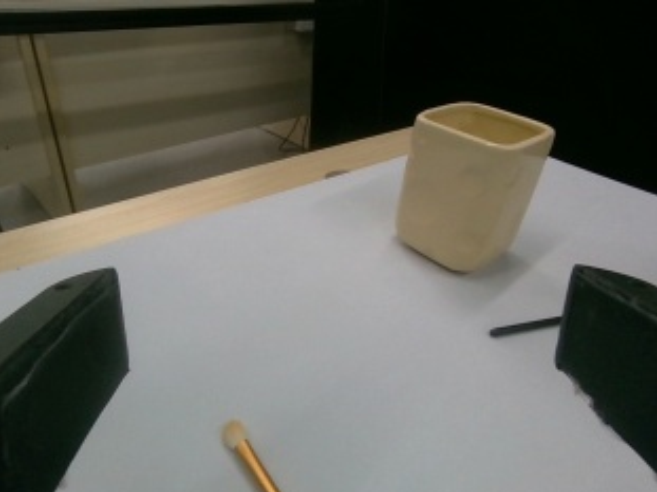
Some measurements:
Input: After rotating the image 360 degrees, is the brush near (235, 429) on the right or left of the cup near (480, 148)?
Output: left
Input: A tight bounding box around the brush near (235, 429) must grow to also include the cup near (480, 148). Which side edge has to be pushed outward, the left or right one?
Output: right
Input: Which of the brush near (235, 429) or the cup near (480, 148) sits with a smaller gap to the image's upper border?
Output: the cup
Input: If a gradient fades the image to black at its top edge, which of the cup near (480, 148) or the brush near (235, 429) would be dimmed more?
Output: the cup
